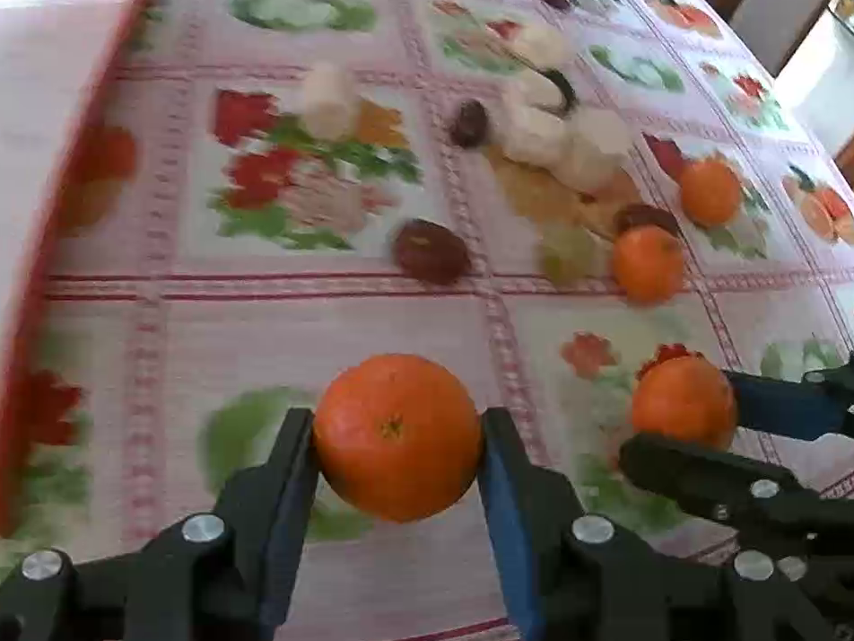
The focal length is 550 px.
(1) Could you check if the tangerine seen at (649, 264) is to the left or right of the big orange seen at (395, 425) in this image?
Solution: Right.
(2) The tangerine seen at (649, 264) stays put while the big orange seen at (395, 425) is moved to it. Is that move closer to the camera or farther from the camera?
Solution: Farther.
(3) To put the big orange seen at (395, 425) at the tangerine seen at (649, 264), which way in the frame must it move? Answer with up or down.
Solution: Up.
